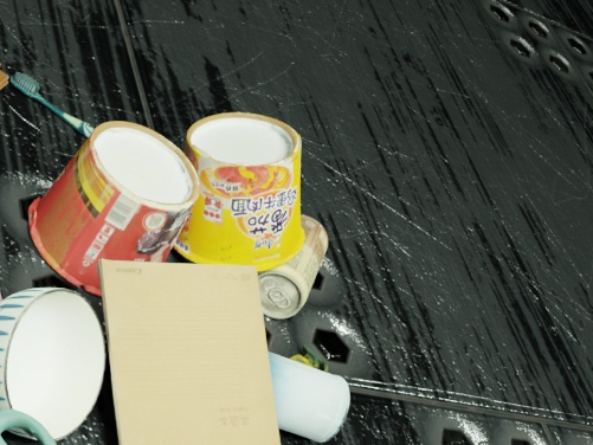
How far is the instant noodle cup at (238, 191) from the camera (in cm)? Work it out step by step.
Opposite edges: (238, 112), (238, 264)
True span ≈ 14.8 cm
Span in pixels = 264 − 112 = 152 px
Focal length ≈ 1090 px
Distance from the camera = focal length × true span / span in pixels = 1090 × 14.8 / 152 = 106.1 cm
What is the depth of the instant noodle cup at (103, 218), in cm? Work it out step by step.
Opposite edges: (173, 143), (61, 276)
True span ≈ 15.8 cm
Span in pixels = √((173 − 61)² + (276 − 143)²) = 174 px
Distance from the camera = focal length × true span / span in pixels = 1090 × 15.8 / 174 = 99.0 cm
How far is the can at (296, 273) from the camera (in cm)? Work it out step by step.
Opposite edges: (325, 229), (263, 313)
True span ≈ 10.6 cm
Span in pixels = √((325 − 263)² + (313 − 229)²) = 104 px
Distance from the camera = focal length × true span / span in pixels = 1090 × 10.6 / 104 = 111.1 cm
